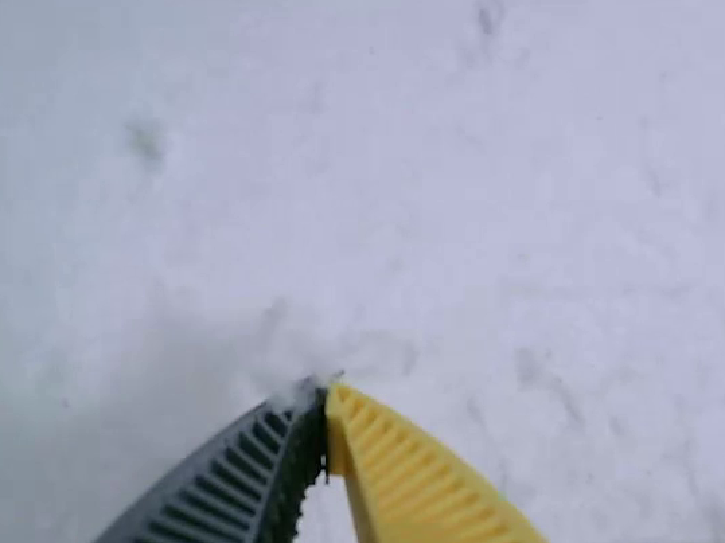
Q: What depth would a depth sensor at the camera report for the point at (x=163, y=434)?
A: Approximately 147 mm
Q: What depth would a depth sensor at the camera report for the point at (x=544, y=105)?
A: Approximately 196 mm
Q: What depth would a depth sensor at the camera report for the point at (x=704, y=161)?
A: Approximately 192 mm
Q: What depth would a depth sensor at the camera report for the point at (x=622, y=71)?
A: Approximately 204 mm
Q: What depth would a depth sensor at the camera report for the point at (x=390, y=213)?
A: Approximately 176 mm
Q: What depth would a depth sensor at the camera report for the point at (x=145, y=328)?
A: Approximately 157 mm
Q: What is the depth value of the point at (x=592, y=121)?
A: Approximately 195 mm
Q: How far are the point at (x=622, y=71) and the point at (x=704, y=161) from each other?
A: Approximately 40 mm
